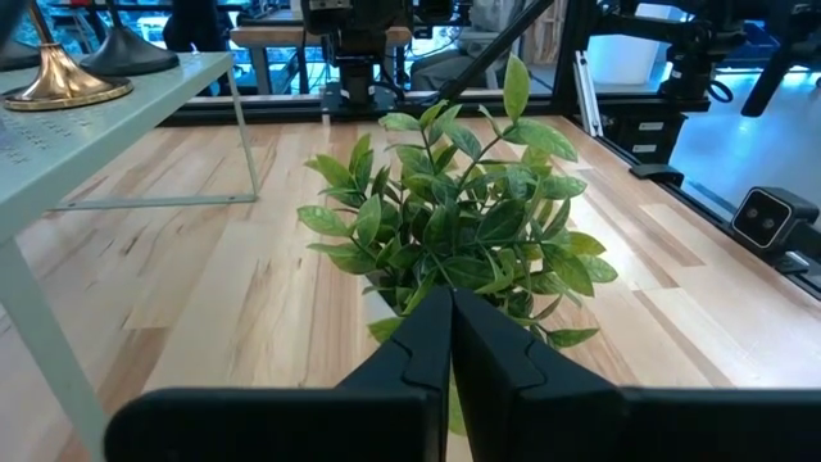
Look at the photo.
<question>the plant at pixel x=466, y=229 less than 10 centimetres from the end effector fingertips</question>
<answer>Yes.</answer>
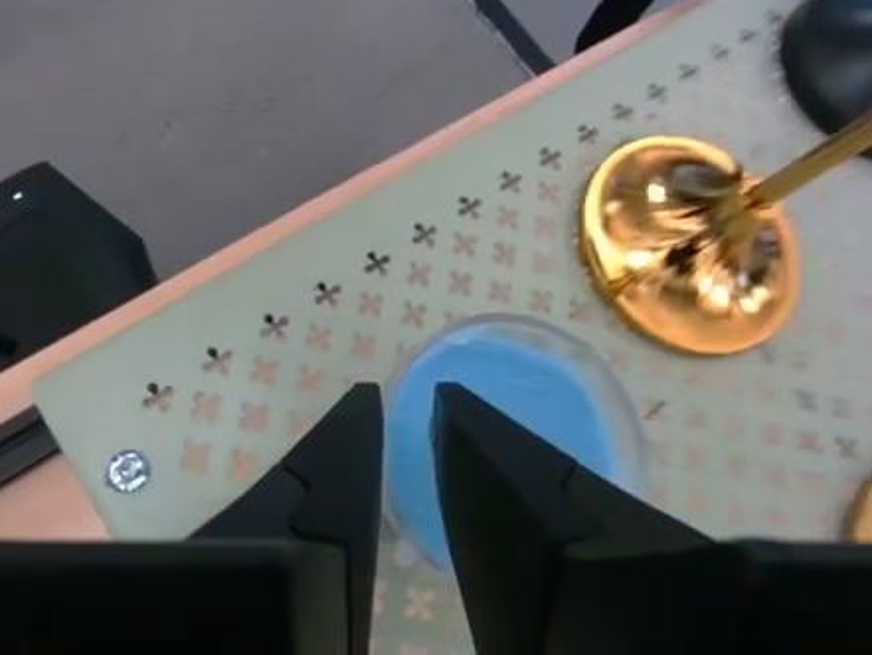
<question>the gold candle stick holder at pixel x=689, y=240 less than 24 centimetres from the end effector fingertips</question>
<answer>Yes.</answer>
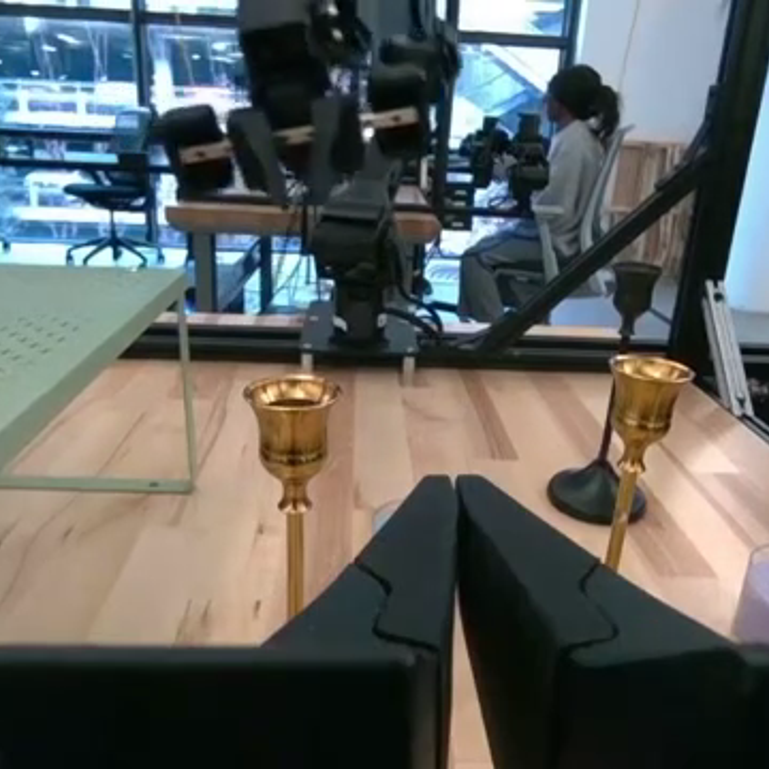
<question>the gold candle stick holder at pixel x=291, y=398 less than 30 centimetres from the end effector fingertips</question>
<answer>Yes.</answer>
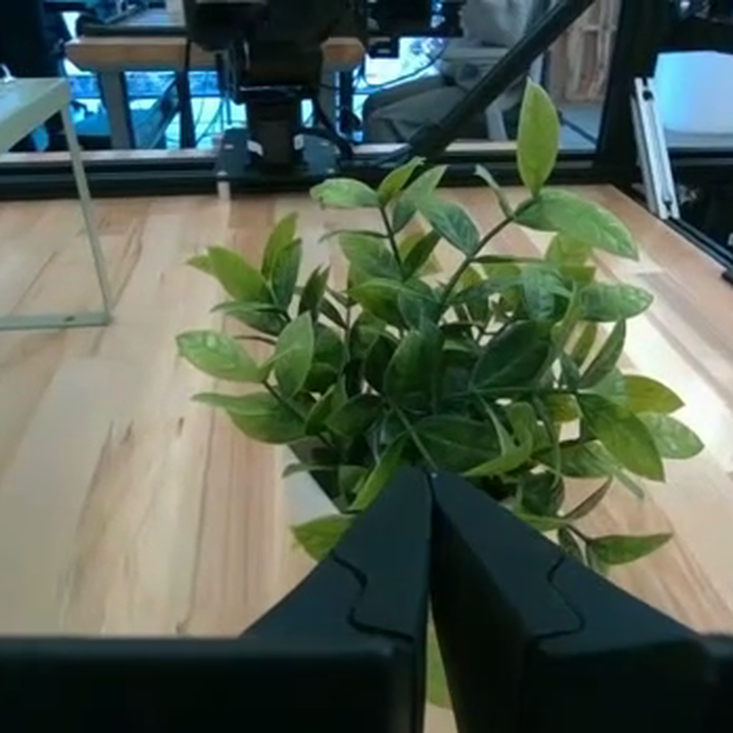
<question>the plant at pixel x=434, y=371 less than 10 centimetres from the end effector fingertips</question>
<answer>Yes.</answer>
